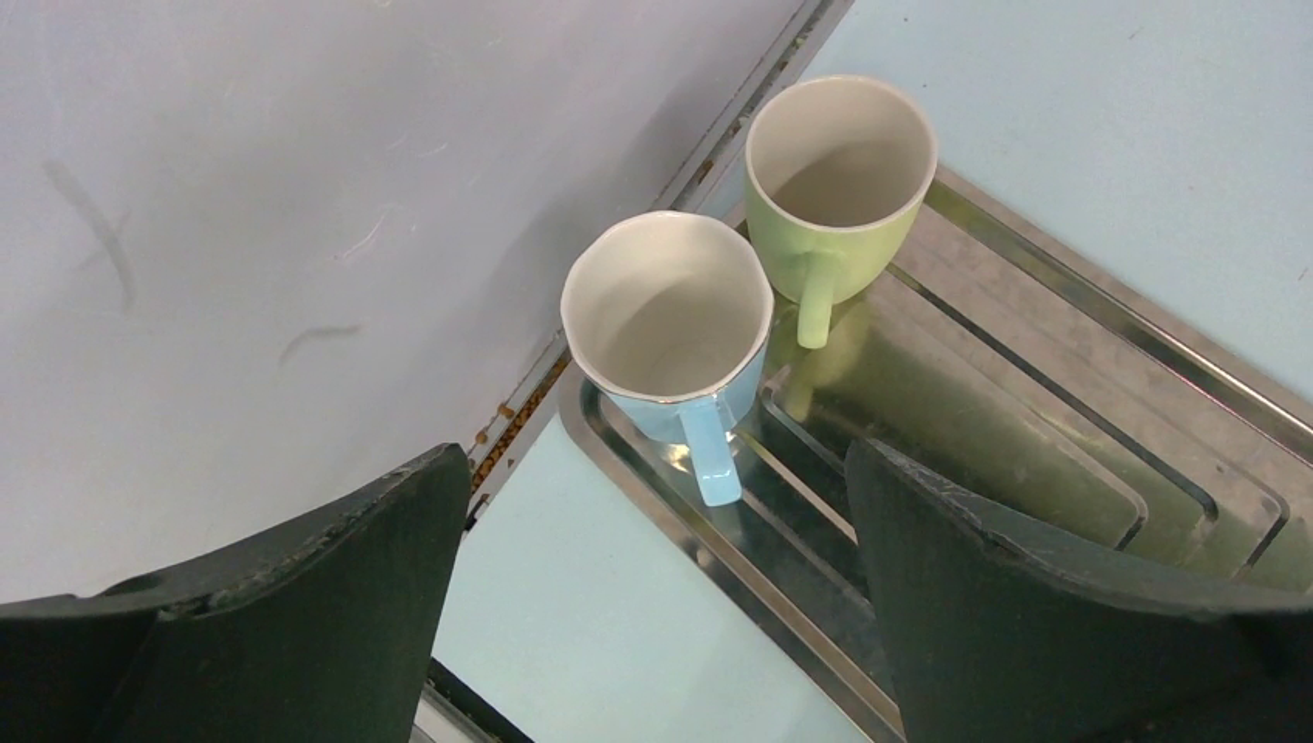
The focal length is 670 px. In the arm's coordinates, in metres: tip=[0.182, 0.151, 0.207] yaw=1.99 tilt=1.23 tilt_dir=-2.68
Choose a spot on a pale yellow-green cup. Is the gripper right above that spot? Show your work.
Pale yellow-green cup: pixel (841, 138)
Spot straight below the gripper: (712, 548)
Offset right in the picture ≈ 0.075 m
Offset up in the picture ≈ 0.185 m
Picture right, in the arm's axes = (cos(yaw), sin(yaw)) = (cos(1.99), sin(1.99)) = (-0.407, 0.913)
Picture up, in the arm's axes = (-sin(yaw), cos(yaw)) = (-0.913, -0.407)
Move = offset right × picture right + offset up × picture up = 0.075 × (-0.407, 0.913) + 0.185 × (-0.913, -0.407) = (-0.199, -0.007) m
Goal = tip + move = (0.182, 0.151) + (-0.199, -0.007) = (-0.017, 0.144) m
Distance to move = √((-0.199)² + (-0.007)²) = 0.199 m
Lined up (within 0.02 m)? 0.199 ≥ 0.02, so no
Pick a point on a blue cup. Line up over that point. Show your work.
Blue cup: pixel (668, 301)
Spot straight below the gripper: (712, 548)
Offset right in the picture ≈ -0.015 m
Offset up in the picture ≈ 0.115 m
Picture right, in the arm's axes = (cos(yaw), sin(yaw)) = (cos(1.99), sin(1.99)) = (-0.407, 0.913)
Picture up, in the arm's axes = (-sin(yaw), cos(yaw)) = (-0.913, -0.407)
Move = offset right × picture right + offset up × picture up = -0.015 × (-0.407, 0.913) + 0.115 × (-0.913, -0.407) = (-0.099, -0.060) m
Goal = tip + move = (0.182, 0.151) + (-0.099, -0.060) = (0.083, 0.091) m
Distance to move = √((-0.099)² + (-0.060)²) = 0.116 m
Lined up before the move (within 0.02 m)? 0.116 ≥ 0.02, so no
